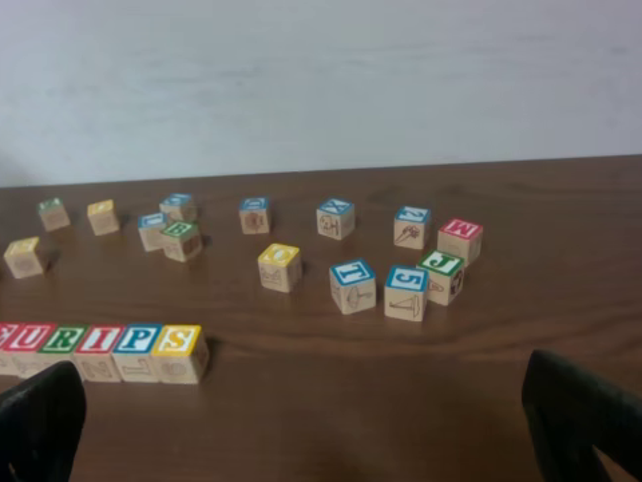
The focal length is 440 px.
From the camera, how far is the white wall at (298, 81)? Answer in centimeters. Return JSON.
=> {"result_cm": 56.5}
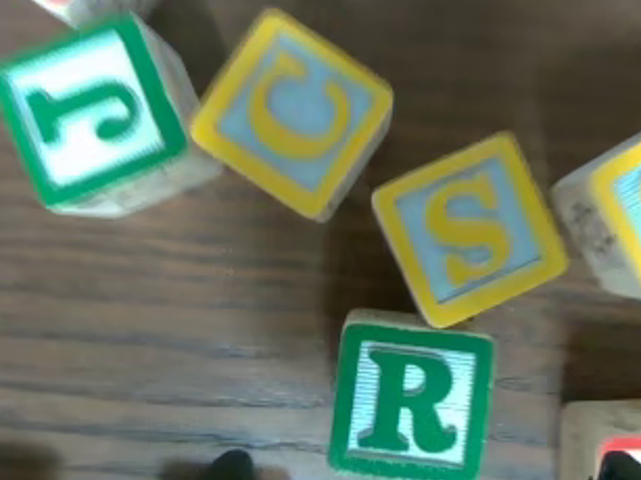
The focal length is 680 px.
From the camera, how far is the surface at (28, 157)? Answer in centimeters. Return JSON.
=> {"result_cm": 13.7}
